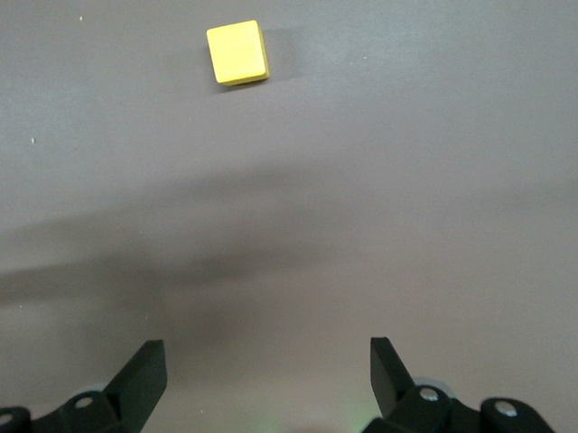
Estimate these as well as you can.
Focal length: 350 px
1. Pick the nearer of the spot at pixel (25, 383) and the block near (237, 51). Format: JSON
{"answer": "block near (237, 51)"}
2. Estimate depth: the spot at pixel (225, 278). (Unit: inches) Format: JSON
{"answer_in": 18.1}
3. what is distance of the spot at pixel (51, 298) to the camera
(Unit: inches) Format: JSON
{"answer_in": 18.9}
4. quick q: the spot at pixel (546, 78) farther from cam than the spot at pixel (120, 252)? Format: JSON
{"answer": false}
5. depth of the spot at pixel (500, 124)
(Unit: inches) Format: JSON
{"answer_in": 15.3}
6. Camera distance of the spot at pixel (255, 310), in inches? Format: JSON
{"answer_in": 18.6}
